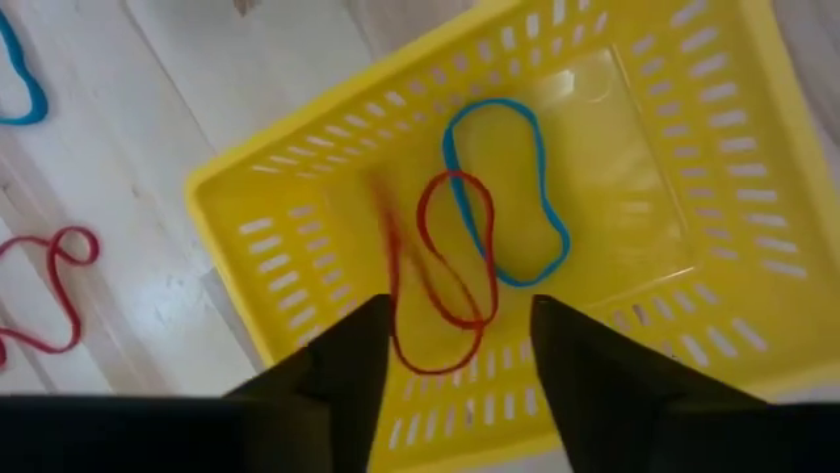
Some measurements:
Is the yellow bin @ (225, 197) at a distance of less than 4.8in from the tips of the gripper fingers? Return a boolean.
True
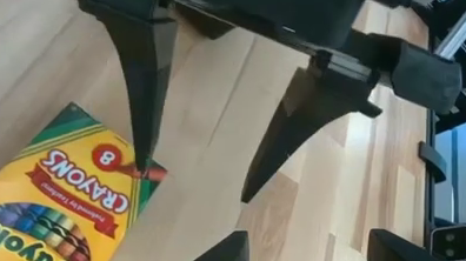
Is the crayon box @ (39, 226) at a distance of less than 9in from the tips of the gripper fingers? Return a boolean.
True
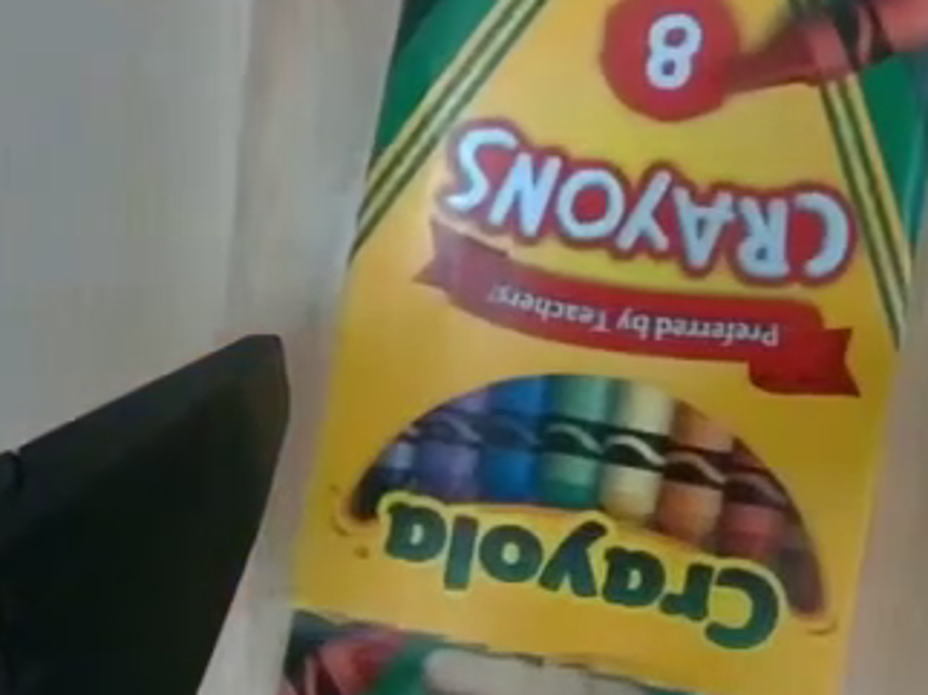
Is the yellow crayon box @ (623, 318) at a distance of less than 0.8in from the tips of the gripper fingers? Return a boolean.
True
